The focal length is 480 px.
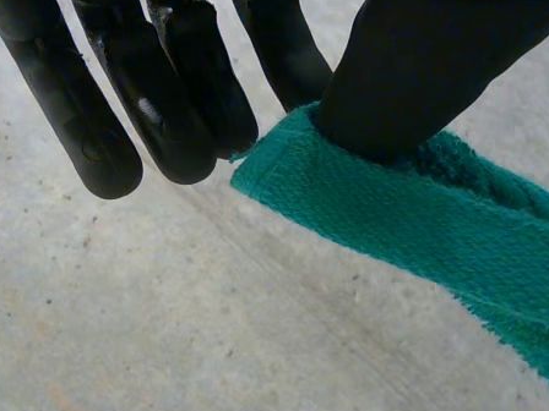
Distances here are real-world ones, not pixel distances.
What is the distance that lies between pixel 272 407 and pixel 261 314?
0.13 m

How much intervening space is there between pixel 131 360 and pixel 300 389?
248 mm

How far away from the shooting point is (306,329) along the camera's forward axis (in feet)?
2.37

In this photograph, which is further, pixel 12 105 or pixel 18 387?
pixel 12 105

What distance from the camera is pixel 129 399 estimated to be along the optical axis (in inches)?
26.75

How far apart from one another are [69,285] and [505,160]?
733mm

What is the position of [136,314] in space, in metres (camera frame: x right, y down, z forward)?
(-0.208, 0.165, 0.718)

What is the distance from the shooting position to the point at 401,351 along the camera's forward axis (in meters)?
0.72

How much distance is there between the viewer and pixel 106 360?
0.69 metres

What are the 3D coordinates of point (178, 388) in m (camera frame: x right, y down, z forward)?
(-0.138, 0.262, 0.687)

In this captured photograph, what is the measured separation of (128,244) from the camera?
0.75 metres

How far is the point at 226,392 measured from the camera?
0.69 meters

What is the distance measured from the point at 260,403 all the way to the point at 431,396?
0.24 metres

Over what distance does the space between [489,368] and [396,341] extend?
5.26 inches

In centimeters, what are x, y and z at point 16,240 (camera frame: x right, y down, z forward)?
(-41.6, 5.7, 74.9)

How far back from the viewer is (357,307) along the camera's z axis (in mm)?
734

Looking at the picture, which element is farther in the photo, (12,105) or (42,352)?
(12,105)

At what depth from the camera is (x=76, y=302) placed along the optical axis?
2.364ft

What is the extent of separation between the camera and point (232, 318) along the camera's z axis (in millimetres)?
722

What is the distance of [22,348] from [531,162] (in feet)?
2.82
